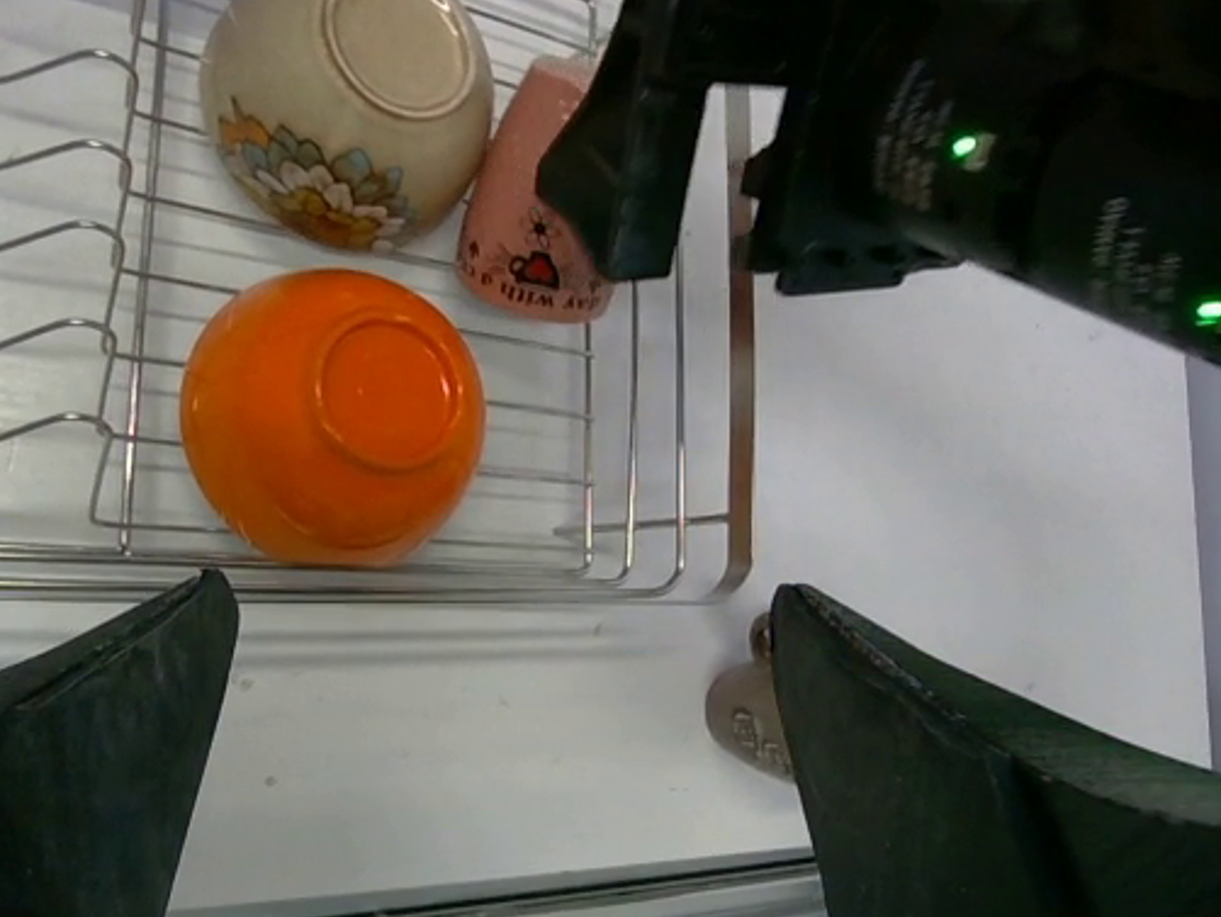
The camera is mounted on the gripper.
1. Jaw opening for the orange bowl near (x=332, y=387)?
Best guess: 107 millimeters.
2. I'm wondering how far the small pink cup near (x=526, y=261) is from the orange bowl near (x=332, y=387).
Somewhere around 98 millimeters.
